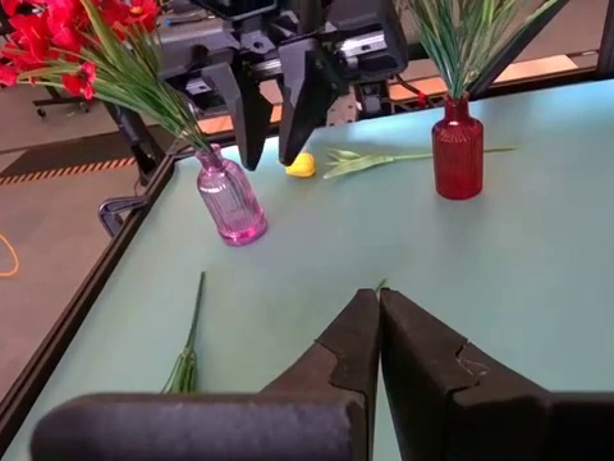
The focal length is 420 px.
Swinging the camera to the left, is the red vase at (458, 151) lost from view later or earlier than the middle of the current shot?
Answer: earlier
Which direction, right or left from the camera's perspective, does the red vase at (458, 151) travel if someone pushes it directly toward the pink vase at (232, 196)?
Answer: left
